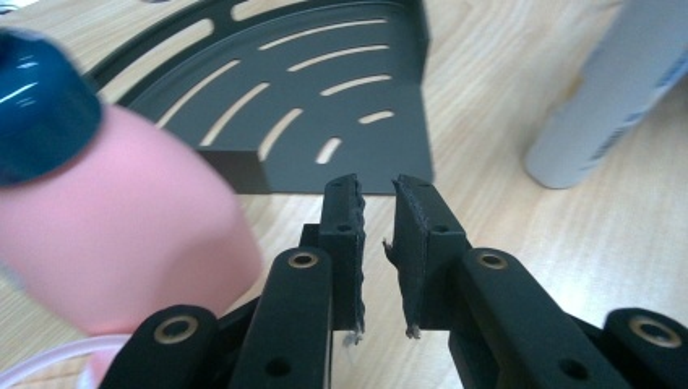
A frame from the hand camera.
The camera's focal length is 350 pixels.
- line length the teal cap located at (41,112) to the black fan-shaped slotted tray located at (325,98) (centimeters): 19.3
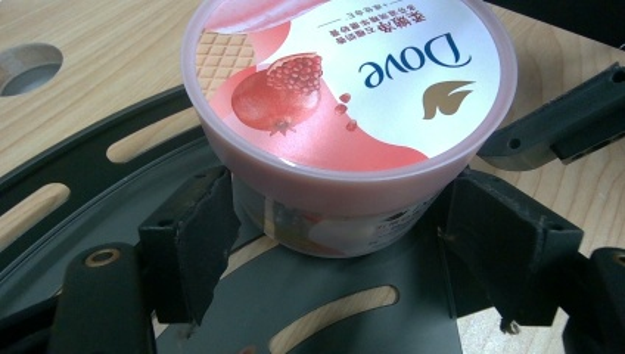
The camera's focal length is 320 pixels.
- line length the spot at pixel (389,183) to the black slotted rack located at (89,177) (centimeters): 14.3
